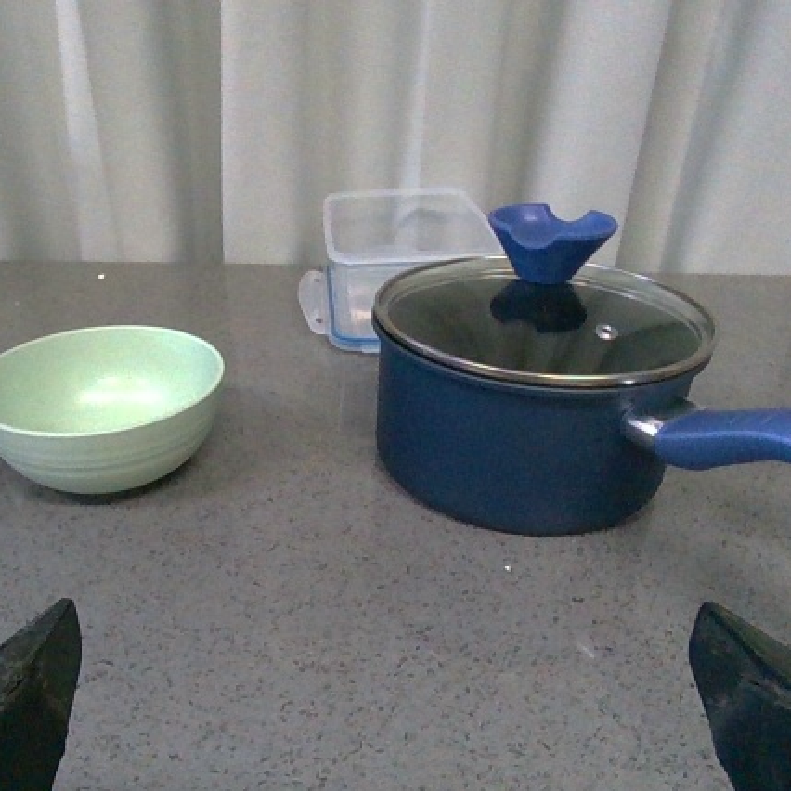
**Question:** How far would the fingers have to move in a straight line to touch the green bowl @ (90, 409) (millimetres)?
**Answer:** ~379 mm

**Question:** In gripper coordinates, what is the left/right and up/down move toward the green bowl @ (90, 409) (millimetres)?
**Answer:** left: 143 mm; down: 131 mm

